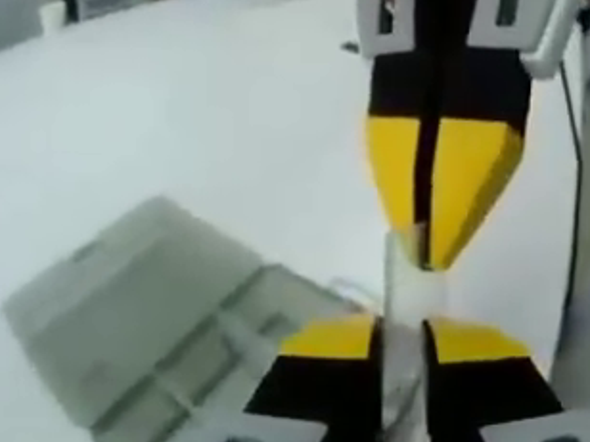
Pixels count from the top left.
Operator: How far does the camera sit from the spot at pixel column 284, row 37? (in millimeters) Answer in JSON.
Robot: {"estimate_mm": 765}
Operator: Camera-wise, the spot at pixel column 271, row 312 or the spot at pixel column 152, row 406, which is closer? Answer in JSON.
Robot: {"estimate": "spot at pixel column 152, row 406"}
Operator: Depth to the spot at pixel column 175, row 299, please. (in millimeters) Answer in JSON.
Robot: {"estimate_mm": 263}
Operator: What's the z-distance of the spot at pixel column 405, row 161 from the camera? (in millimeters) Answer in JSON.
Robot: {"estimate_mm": 117}
